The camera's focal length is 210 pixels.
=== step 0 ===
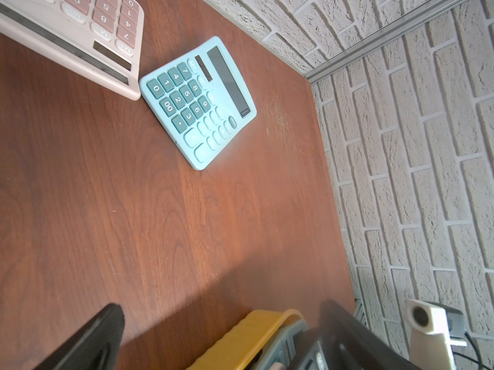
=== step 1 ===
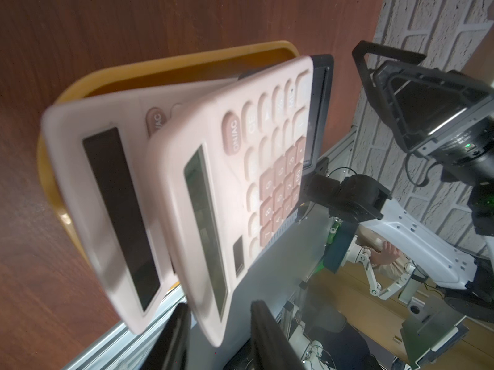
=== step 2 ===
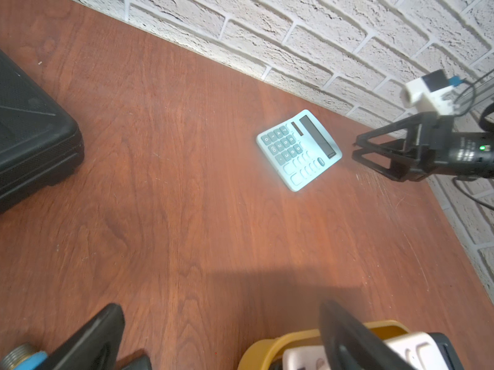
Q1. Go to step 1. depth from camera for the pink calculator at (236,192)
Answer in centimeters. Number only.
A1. 10.2

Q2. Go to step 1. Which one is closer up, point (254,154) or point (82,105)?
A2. point (82,105)

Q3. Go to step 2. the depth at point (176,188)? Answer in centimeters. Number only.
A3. 27.1

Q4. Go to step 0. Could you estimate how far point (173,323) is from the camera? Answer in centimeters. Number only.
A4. 21.0

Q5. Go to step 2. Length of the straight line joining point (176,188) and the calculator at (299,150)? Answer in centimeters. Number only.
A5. 25.0

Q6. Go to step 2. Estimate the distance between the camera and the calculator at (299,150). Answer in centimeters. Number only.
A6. 41.4

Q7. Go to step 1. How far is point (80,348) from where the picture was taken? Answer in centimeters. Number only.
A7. 19.2

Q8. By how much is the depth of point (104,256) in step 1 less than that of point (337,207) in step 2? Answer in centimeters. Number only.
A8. 34.9

